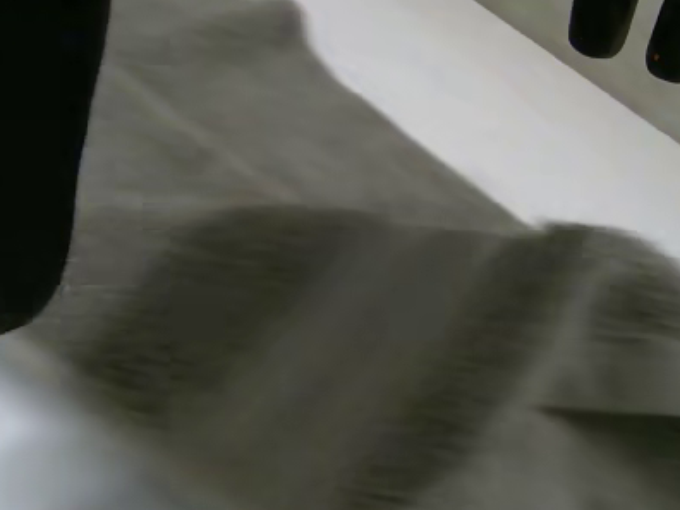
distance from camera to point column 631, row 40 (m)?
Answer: 0.614 metres
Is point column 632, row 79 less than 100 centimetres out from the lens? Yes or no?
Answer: Yes
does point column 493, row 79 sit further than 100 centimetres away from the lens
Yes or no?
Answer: No
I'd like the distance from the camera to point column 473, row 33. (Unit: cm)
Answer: 61.7 centimetres
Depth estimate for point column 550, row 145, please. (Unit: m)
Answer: 0.521 metres
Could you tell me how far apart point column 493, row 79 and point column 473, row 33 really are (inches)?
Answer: 3.2 inches
